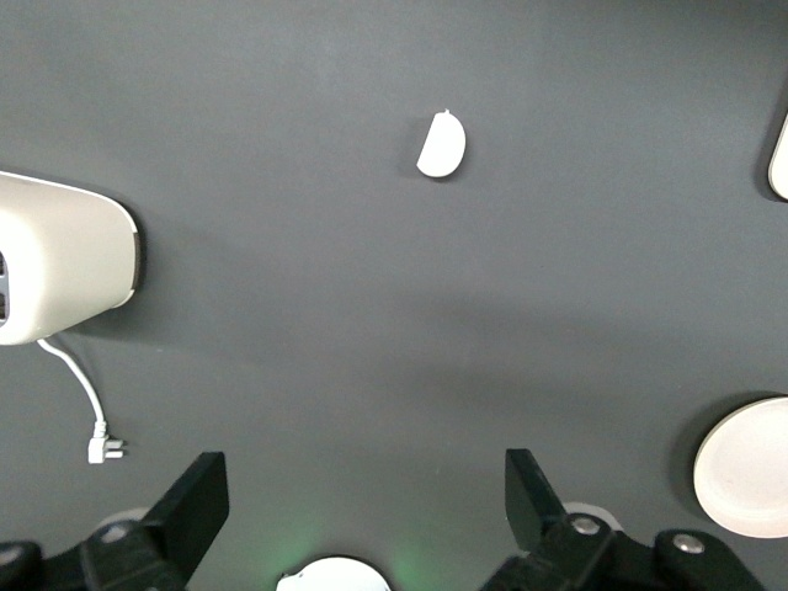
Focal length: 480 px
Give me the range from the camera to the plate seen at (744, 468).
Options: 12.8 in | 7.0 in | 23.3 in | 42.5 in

23.3 in

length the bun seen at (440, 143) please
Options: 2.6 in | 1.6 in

2.6 in

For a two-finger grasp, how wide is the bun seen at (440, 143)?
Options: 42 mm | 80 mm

42 mm

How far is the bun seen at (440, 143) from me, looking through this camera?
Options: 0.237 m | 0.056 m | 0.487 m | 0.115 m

0.487 m

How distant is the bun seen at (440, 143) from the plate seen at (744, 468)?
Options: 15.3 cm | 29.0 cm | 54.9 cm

54.9 cm

